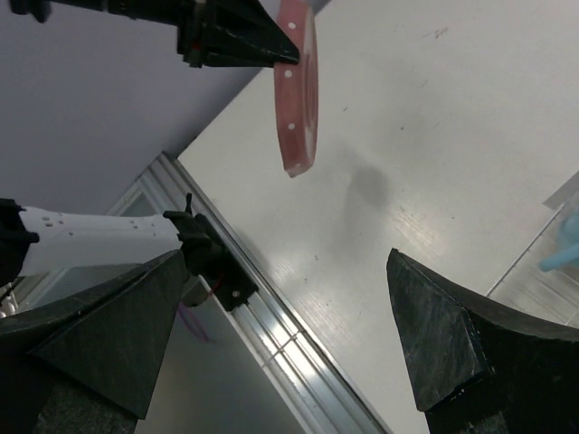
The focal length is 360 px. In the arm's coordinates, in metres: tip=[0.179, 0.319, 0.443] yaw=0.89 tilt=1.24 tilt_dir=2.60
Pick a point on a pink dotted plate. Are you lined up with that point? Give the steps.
Pink dotted plate: pixel (296, 80)
Where the gripper would land if lowered vertically: (401, 318)
Gap right in the picture ≈ -0.044 m
Gap up in the picture ≈ 0.199 m
Picture right, in the arm's axes = (cos(yaw), sin(yaw)) = (cos(0.89), sin(0.89)) = (0.629, 0.777)
Picture up, in the arm's axes = (-sin(yaw), cos(yaw)) = (-0.777, 0.629)
Move = gap right * picture right + gap up * picture up = -0.044 * (0.629, 0.777) + 0.199 * (-0.777, 0.629) = (-0.182, 0.091) m
Goal = tip + move = (0.179, 0.319) + (-0.182, 0.091) = (-0.003, 0.410) m
Distance to move = sqrt((-0.182)^2 + 0.091^2) = 0.203 m
Lined up (within 0.02 m)? 0.203 >= 0.02, so no
